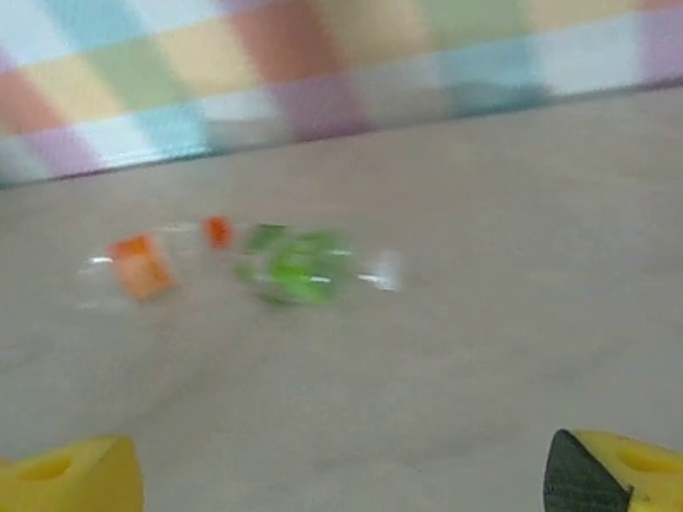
distance camera to pixel (144, 22) - 62cm
pixel (267, 362) depth from viewpoint - 57cm
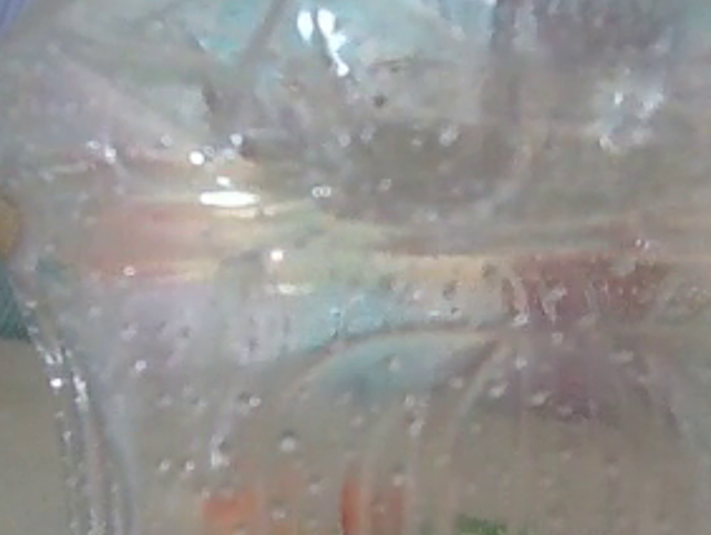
distance camera to pixel (34, 427) - 78cm
pixel (39, 500) depth from viewpoint - 70cm
